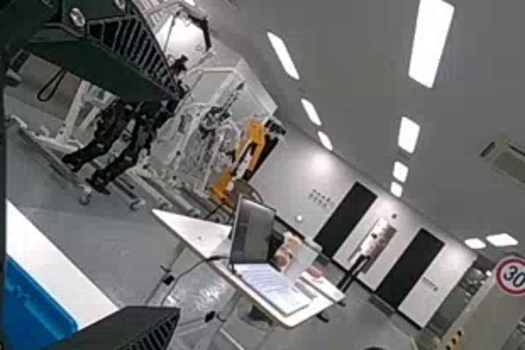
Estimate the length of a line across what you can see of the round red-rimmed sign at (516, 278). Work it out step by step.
Physical size ~ 44.1 cm
Edge pixels: (516, 257), (516, 295)
Apparent size = 295 - 257 = 38 px
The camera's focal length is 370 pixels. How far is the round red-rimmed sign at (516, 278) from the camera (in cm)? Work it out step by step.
Distance from the camera = focal length * physical size / apparent size = 370 * 44.1 / 38 = 429.4 cm
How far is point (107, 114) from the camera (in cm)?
300.7
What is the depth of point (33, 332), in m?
0.269
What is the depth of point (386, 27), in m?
3.375
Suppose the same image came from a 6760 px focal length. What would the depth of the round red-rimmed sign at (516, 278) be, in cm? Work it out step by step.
Distance from the camera = focal length * physical size / apparent size = 6760 * 44.1 / 38 = 7845.2 cm
